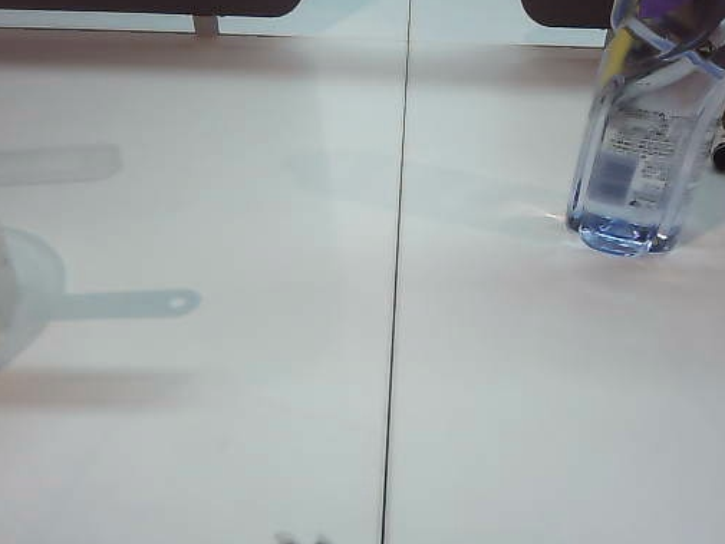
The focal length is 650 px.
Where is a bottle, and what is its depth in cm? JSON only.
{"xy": [655, 102], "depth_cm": 31.9}
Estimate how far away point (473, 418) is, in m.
0.274
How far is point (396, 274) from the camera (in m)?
0.351
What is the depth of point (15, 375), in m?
0.287
